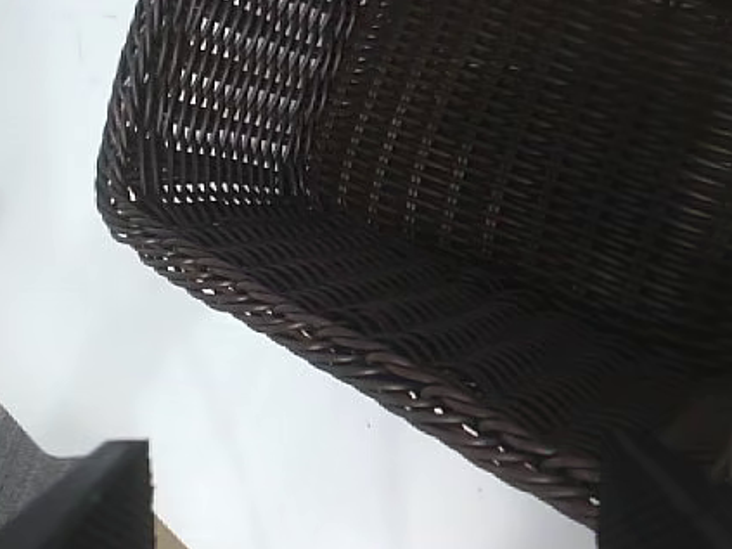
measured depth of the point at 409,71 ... 0.40 metres.
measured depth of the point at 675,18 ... 0.34 metres.
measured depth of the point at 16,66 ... 0.66 metres.
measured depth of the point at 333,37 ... 0.43 metres.
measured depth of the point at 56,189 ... 0.58 metres.
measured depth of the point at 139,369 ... 0.49 metres.
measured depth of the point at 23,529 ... 0.09 metres.
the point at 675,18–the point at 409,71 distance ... 0.12 metres.
